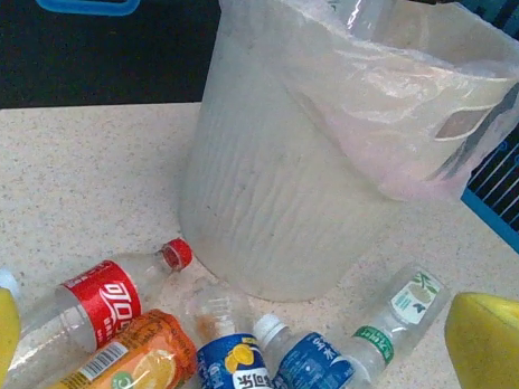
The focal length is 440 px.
> left/right distance from the fingertips to the blue label at 236,386
I need it in mm. Roughly is fine. Format: JSON Count left as positive.
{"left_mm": -5}
> Find the gripper-frame vertical offset from the pointing axis to the blue label at 236,386. I need it in mm. Roughly is fine. Format: JSON Positive means down.
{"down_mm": 233}
> how far forward must the claw go to be level with the blue label at 236,386
I need it in mm. Roughly is fine. Format: JSON
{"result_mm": 145}
